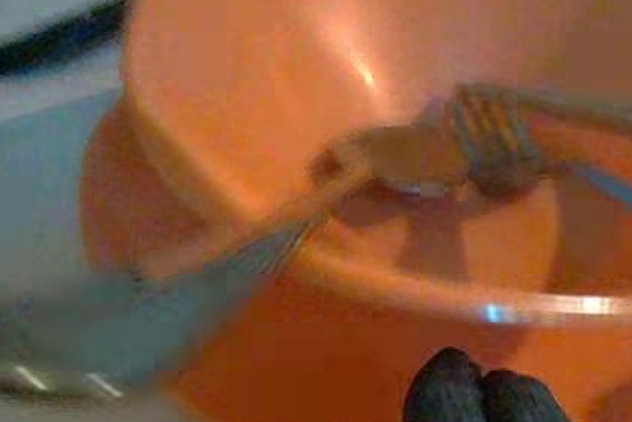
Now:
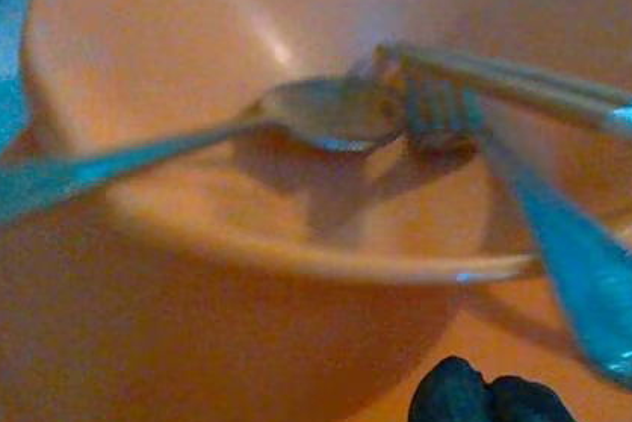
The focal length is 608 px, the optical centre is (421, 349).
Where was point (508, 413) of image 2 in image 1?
on the gripper
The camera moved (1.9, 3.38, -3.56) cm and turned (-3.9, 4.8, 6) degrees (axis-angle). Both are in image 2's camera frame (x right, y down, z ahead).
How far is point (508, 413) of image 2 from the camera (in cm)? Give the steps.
In image 1: it moves with the camera, so can't triangulate
Estimated depth ≈ 7.9 cm
